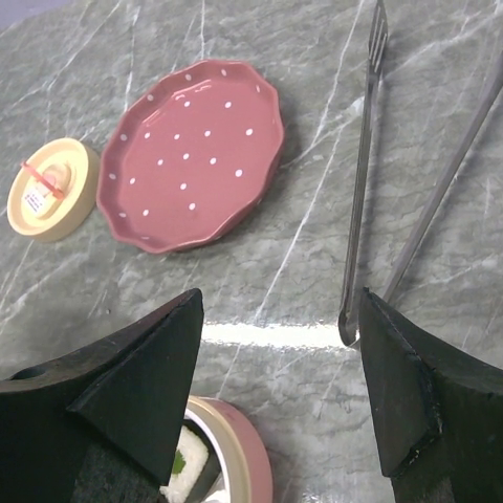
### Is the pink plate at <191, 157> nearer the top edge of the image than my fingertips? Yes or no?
yes

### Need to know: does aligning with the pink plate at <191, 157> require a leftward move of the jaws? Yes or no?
yes

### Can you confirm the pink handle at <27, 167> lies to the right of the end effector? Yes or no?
no

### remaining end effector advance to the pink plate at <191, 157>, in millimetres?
227

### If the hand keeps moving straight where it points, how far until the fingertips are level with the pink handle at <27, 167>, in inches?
10.3

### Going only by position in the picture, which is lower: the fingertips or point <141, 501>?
point <141, 501>

